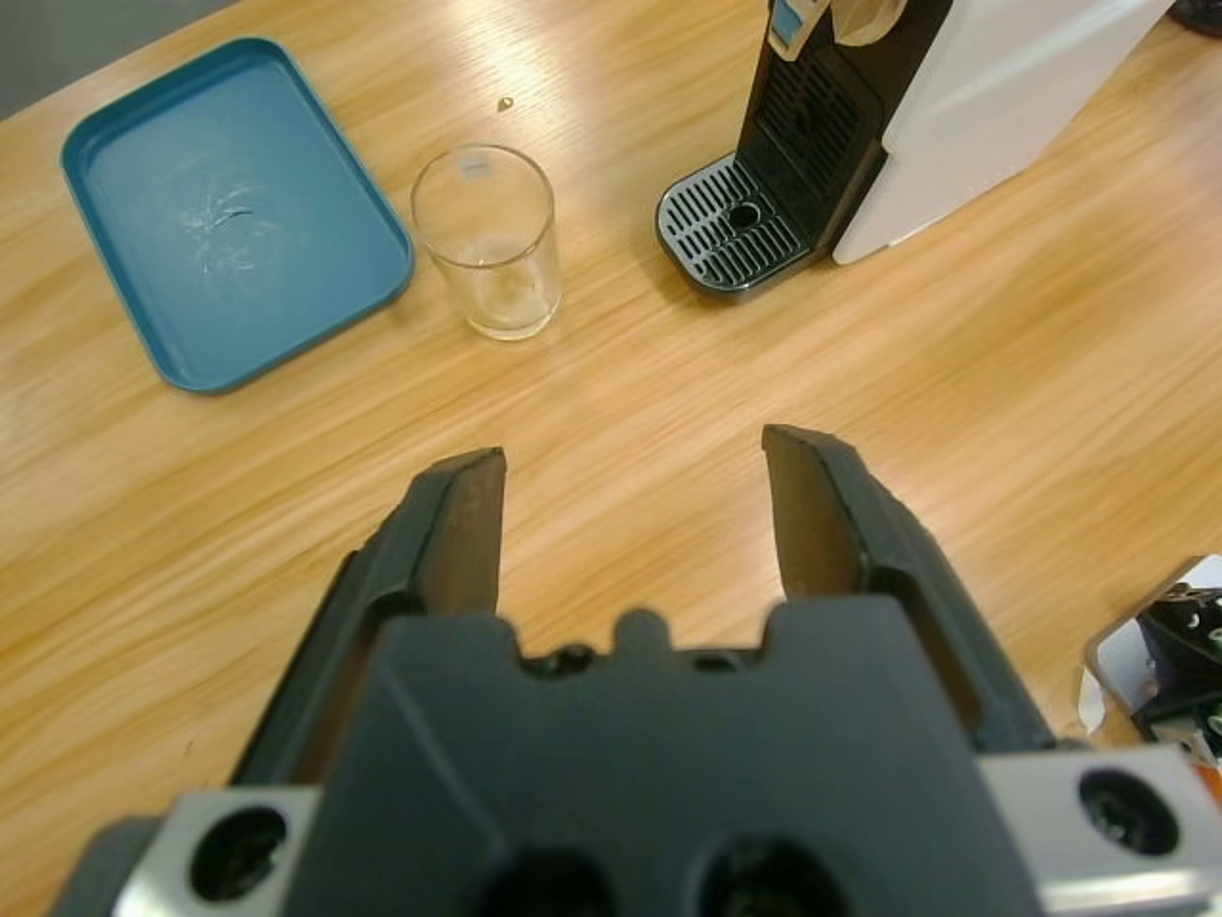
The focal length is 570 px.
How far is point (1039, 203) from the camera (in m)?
0.386
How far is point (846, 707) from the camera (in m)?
0.050
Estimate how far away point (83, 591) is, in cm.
32.0
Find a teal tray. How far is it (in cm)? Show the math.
Position in the image: (231, 213)
Endpoints: (111, 280), (350, 147)
Apparent size = √((350 - 111)² + (280 - 147)²) = 274 px
Real size ≈ 17.3 cm
Distance from the camera = focal length × real size / apparent size = 570 × 17.3 / 274 = 36.0 cm
